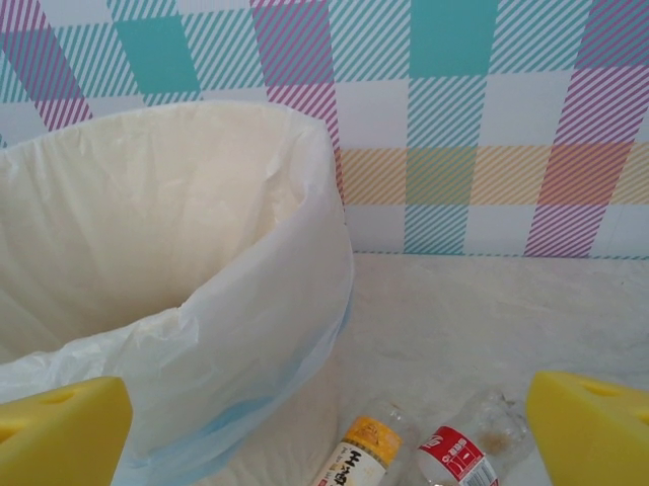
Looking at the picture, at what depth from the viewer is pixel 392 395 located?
0.430m

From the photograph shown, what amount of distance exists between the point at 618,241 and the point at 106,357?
2.109 feet

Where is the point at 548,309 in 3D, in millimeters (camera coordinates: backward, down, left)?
(-495, 81, -286)

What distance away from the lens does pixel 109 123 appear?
1.084 ft

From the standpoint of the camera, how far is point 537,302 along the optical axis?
19.88 inches

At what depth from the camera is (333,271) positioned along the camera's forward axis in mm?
209

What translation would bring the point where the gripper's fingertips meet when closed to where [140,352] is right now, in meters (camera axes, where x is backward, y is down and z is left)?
(-0.047, 0.003, 0.065)

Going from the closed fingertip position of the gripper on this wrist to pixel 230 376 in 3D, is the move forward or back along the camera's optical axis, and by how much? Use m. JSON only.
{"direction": "forward", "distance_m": 0.065}

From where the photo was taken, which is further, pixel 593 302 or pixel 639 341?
pixel 593 302

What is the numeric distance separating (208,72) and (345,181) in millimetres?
227

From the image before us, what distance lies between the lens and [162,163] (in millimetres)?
360

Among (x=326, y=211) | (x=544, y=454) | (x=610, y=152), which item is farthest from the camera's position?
(x=610, y=152)

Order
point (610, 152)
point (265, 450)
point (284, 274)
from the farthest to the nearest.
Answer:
point (610, 152)
point (265, 450)
point (284, 274)

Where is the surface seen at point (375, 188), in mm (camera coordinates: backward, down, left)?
(-563, -78, -79)

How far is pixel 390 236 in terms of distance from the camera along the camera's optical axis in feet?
2.001

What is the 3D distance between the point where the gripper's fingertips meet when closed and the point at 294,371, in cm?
10.3

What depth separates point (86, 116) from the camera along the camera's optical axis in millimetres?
567

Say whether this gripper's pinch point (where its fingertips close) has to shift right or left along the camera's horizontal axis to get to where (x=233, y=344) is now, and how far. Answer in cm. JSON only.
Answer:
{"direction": "left", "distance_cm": 3.5}

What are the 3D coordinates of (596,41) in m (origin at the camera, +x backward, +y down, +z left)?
(-0.410, -0.211, -0.288)

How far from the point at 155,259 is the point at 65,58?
12.94 inches

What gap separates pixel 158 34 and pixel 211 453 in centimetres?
48.6

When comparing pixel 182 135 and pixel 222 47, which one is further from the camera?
pixel 222 47

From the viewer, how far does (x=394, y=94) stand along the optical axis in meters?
0.478

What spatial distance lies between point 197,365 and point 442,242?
20.12 inches

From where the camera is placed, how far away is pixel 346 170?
1.813 ft

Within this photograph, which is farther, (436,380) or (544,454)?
(436,380)

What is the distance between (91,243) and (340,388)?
293 millimetres
